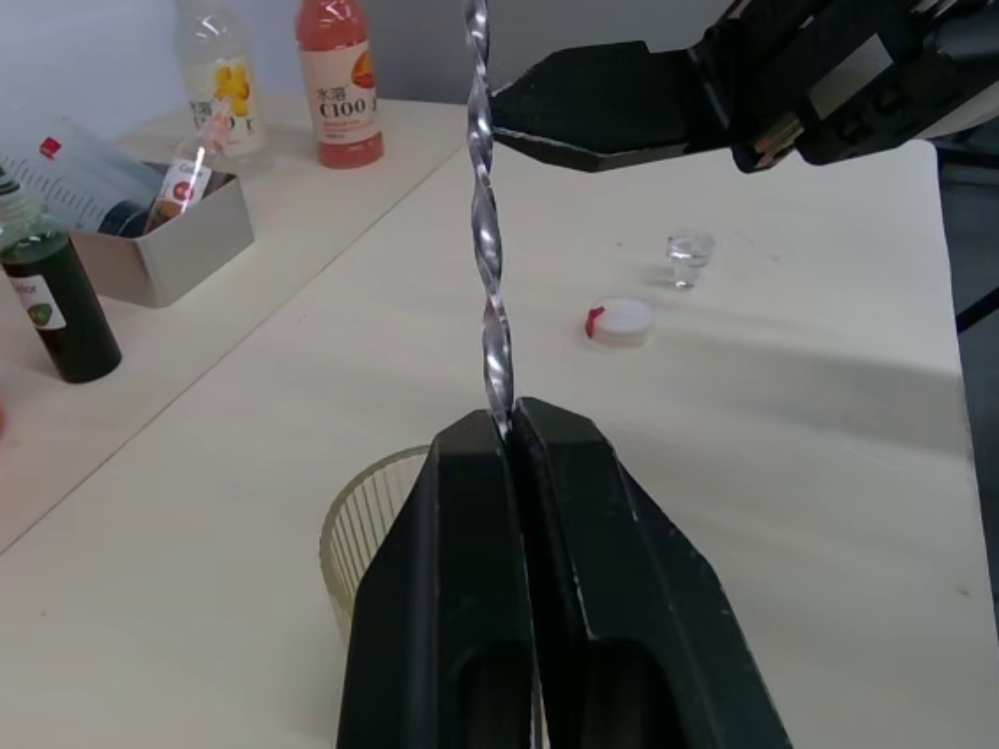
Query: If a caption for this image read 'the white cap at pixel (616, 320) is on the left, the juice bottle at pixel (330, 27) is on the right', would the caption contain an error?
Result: yes
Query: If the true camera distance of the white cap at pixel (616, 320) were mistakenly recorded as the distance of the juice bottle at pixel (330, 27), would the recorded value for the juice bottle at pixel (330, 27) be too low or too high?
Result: too low
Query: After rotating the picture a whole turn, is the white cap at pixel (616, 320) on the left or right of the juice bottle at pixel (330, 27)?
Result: right
